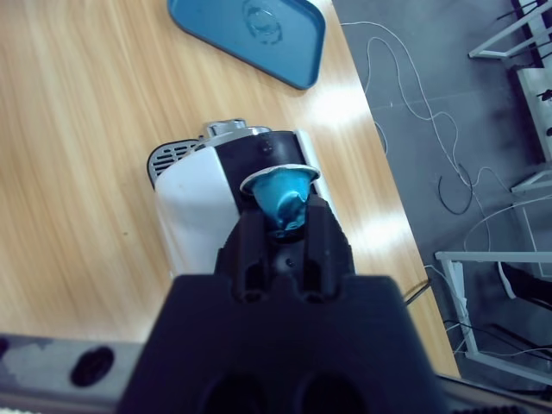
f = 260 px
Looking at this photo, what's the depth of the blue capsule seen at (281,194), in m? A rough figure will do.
~0.12 metres
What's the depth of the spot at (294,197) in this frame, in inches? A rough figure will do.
~5 inches
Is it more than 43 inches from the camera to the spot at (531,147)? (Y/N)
Y
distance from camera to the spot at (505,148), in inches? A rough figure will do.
~92 inches
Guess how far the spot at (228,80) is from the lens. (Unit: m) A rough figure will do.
~0.36 metres
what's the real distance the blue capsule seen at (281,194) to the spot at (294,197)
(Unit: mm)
~6 millimetres
